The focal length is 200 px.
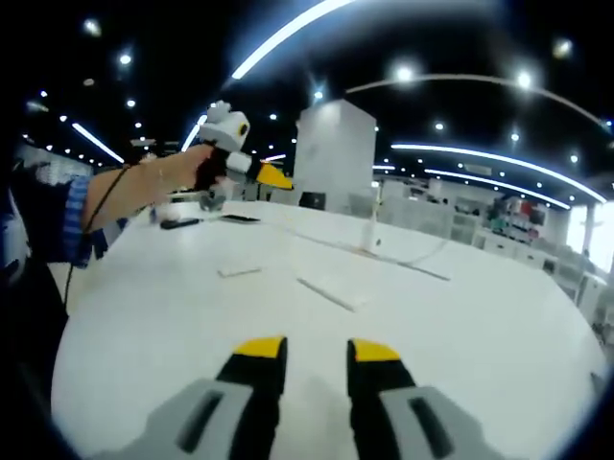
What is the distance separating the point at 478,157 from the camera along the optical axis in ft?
11.416

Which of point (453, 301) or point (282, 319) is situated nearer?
point (282, 319)

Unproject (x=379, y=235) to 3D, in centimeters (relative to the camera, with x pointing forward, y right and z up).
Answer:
(73.7, 24.8, 3.2)

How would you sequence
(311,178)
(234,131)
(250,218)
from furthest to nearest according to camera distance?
1. (311,178)
2. (250,218)
3. (234,131)

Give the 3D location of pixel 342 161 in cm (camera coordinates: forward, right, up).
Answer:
(343.2, 51.1, 149.2)

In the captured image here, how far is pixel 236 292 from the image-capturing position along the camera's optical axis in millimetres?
239

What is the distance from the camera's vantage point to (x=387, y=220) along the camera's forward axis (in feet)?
4.267

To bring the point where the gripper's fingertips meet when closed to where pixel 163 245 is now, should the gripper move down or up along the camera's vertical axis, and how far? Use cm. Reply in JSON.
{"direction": "up", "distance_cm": 5.1}

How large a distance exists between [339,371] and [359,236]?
0.561 meters

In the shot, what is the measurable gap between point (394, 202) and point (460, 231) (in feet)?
3.488

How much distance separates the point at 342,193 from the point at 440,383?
3.683 metres

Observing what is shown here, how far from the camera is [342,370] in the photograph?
0.138 meters

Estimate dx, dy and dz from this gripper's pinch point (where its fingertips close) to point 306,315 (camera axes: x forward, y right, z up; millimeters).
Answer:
(84, -19, -24)

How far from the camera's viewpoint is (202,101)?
2.734 metres

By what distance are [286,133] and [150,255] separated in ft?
17.619

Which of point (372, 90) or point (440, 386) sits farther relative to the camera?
point (372, 90)

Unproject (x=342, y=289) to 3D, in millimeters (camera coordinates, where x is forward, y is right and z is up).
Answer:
(279, 41, -65)

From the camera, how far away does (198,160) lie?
24.8cm

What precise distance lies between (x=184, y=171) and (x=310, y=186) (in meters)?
3.660

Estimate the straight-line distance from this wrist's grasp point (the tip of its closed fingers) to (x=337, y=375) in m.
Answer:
0.048

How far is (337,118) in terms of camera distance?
3136mm

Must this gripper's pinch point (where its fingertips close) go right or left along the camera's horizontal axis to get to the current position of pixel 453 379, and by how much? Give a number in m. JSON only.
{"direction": "right", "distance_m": 0.111}

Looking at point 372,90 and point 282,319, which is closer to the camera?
point 282,319

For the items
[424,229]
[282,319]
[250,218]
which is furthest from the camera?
[424,229]

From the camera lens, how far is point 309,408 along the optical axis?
0.101 meters

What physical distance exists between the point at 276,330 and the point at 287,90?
3.913m

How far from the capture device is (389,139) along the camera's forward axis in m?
4.466
